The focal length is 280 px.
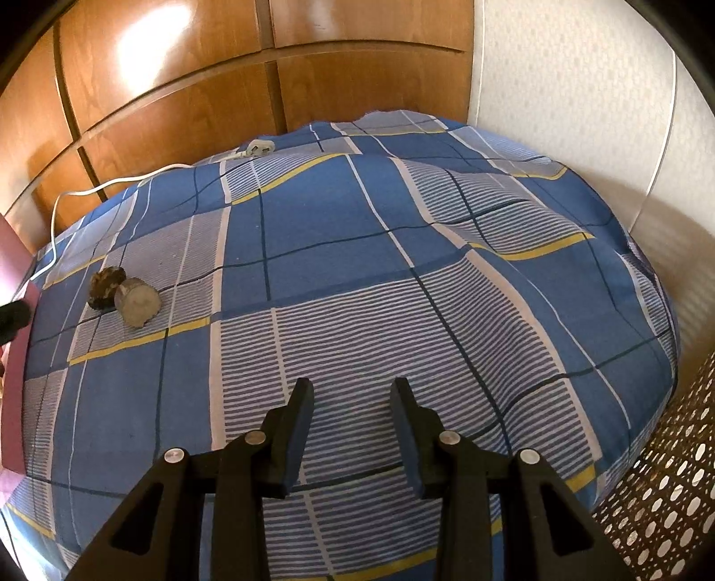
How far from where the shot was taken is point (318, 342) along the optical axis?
14.7 centimetres

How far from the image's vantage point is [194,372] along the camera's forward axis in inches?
5.40

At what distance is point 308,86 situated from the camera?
0.346 meters

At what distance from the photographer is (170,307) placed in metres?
0.172

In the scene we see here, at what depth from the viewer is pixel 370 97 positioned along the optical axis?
0.387m

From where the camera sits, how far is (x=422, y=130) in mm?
365

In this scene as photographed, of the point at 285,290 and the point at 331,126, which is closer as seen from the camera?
the point at 285,290

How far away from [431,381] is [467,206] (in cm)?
15.6

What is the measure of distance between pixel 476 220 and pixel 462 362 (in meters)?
0.133

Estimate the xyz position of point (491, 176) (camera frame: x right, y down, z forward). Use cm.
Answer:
(16.5, -16.0, 26.6)

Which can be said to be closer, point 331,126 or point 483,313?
point 483,313

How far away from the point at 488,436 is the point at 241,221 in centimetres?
24.8

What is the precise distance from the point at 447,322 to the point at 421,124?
40.2 centimetres

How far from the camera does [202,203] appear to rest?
0.264 meters

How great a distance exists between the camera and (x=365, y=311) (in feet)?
0.522

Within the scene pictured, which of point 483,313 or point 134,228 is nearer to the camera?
point 483,313

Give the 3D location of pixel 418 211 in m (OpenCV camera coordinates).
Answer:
(0.057, -0.085, 0.219)
